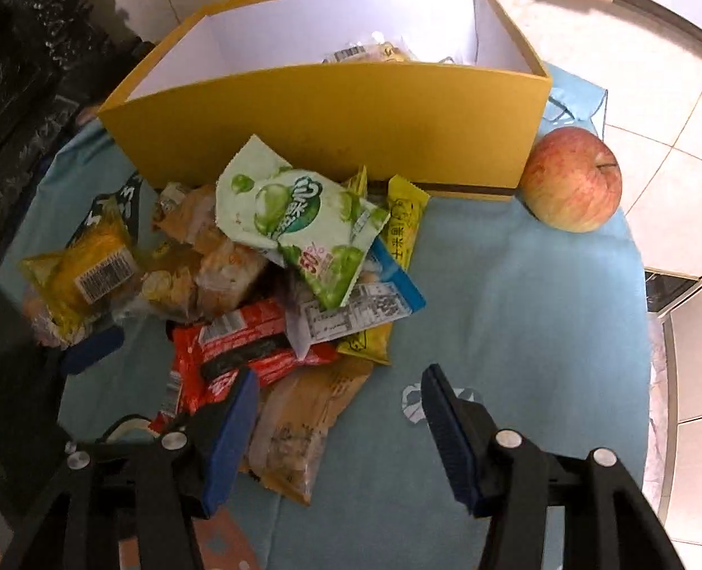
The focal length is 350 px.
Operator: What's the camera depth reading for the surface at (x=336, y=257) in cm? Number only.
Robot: 18.7
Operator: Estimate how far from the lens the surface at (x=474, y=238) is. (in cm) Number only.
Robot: 24.1
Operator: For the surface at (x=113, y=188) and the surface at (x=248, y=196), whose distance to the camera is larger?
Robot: surface at (x=113, y=188)
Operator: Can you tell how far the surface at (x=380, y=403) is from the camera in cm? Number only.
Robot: 20.2
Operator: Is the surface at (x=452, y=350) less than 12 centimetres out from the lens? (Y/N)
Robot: N.
